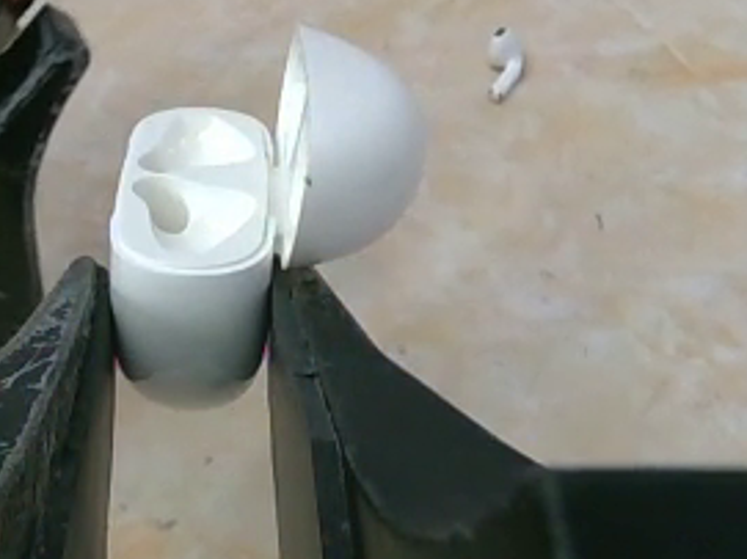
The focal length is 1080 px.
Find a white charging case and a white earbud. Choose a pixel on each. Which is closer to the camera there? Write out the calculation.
White charging case: at (224, 196), depth ≈ 13.8 cm
White earbud: at (505, 50), depth ≈ 43.0 cm
Comparison: 13.8 < 43.0
Answer: white charging case
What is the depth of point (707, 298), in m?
0.334
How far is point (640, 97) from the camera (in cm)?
40.8
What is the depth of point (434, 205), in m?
0.386
